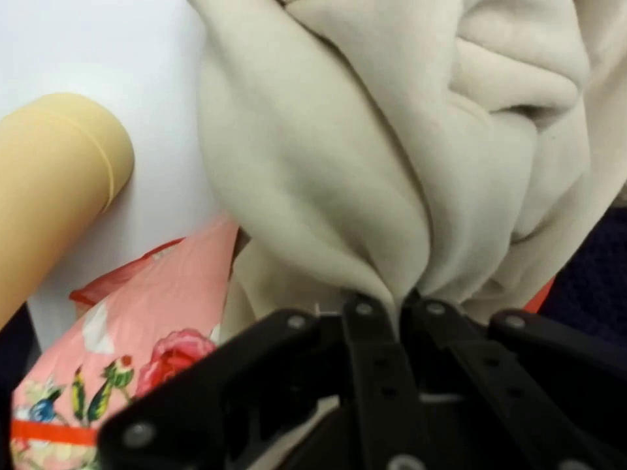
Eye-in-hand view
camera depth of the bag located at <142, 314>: 0.27 m
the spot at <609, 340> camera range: 0.29 m
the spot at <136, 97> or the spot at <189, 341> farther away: The spot at <136, 97>
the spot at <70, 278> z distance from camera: 0.46 m
